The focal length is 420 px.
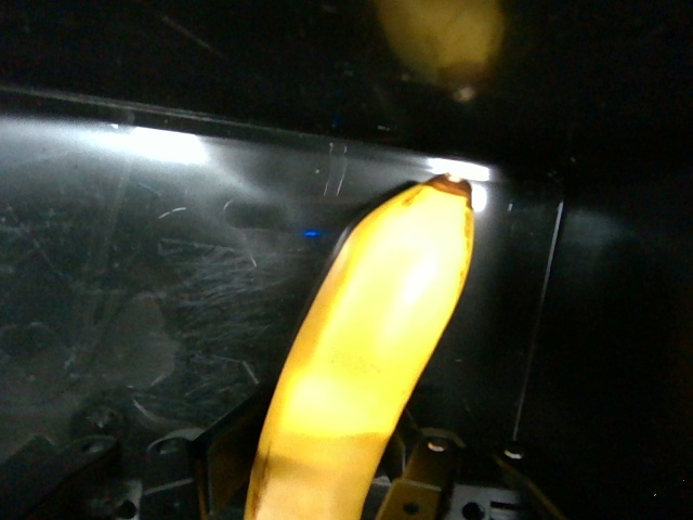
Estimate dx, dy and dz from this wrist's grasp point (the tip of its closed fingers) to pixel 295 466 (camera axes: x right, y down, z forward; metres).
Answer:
(-0.005, -0.008, -0.051)

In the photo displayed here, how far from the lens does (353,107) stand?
114 mm

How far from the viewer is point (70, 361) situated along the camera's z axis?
0.144 m

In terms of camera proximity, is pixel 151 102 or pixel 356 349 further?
pixel 151 102

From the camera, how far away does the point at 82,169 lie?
0.450ft

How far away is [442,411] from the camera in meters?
0.153

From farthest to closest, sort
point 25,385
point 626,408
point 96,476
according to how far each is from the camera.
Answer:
point 25,385 → point 626,408 → point 96,476

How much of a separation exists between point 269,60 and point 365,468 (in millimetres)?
108

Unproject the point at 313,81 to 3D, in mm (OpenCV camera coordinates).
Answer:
(-9, -45, 102)

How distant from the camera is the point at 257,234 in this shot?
142 millimetres

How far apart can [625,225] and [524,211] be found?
0.031 m

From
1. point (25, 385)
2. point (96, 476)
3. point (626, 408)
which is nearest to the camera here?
point (96, 476)

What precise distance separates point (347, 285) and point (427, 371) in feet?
0.198

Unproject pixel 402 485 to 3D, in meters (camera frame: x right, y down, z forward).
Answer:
(0.012, 0.049, 0.092)

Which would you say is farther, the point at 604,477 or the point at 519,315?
the point at 519,315

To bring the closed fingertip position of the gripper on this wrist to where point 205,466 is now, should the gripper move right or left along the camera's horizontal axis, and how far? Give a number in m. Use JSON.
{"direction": "left", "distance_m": 0.027}

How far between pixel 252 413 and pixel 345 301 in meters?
0.056

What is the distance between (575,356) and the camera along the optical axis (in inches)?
5.42

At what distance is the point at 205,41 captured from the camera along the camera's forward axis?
91 millimetres

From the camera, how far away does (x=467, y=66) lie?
8.5 cm

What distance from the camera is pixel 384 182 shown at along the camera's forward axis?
0.462 ft

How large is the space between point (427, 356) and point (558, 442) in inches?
2.63

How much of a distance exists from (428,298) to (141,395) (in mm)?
108

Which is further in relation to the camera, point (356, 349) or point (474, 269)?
point (474, 269)

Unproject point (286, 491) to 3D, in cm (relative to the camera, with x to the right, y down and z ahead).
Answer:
(-1.7, 6.2, 11.3)

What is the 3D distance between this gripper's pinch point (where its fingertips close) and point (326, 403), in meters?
0.058
